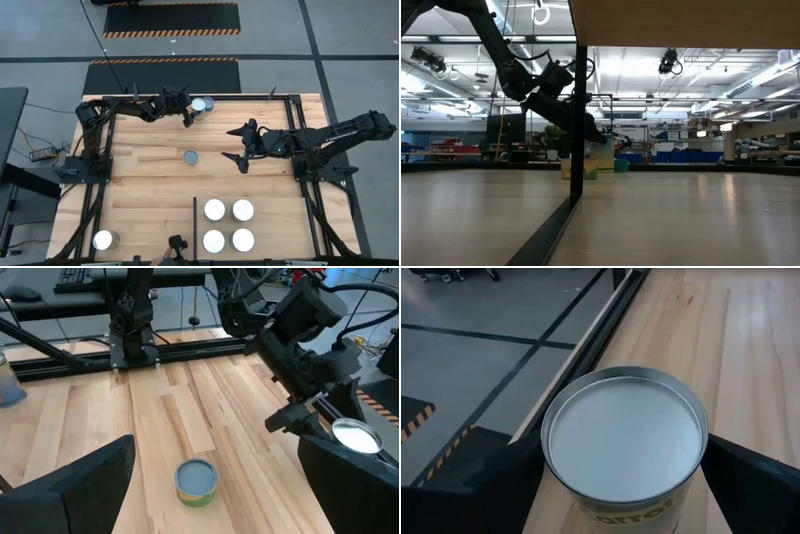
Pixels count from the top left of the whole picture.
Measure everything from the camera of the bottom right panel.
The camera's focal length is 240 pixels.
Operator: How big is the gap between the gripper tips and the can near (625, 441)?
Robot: 2.2 cm.
